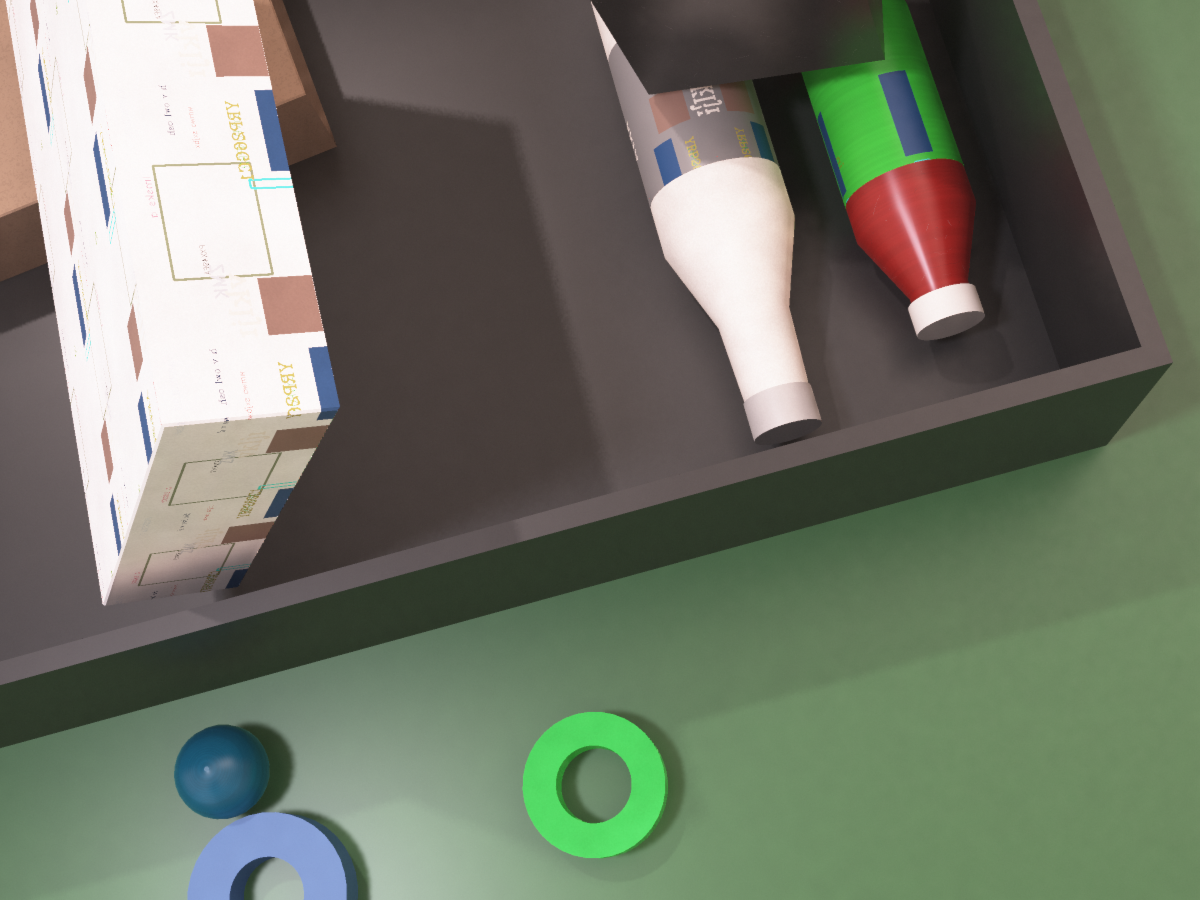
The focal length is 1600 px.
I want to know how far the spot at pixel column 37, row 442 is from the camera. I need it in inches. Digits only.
29.6

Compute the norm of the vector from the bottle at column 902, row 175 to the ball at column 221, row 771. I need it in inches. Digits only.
15.0

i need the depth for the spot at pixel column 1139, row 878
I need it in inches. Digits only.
25.9

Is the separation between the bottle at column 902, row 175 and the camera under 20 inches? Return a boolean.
False

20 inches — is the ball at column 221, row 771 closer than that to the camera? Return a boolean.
False

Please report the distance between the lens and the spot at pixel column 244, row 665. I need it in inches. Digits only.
26.9

